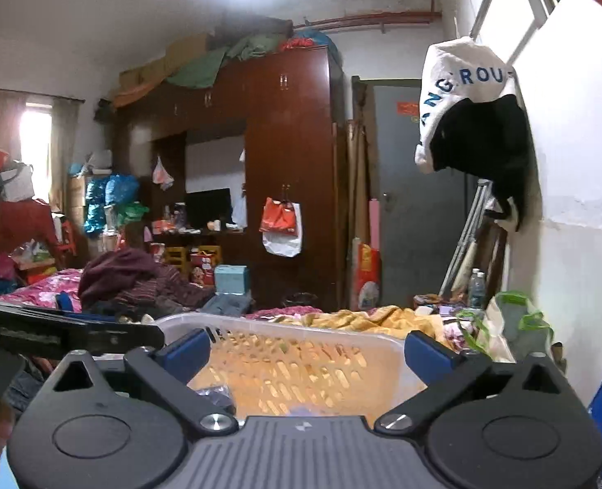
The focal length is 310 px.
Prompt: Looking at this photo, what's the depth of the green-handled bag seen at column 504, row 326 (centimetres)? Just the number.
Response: 57.4

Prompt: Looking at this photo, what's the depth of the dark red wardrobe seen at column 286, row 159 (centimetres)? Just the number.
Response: 243.3

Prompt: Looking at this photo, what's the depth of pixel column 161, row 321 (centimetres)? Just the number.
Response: 33.2

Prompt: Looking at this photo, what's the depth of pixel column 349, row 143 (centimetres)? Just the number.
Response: 259.5

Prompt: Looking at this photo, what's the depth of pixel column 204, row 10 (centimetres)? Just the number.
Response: 245.5

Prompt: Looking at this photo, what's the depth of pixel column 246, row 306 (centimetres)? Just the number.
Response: 148.8

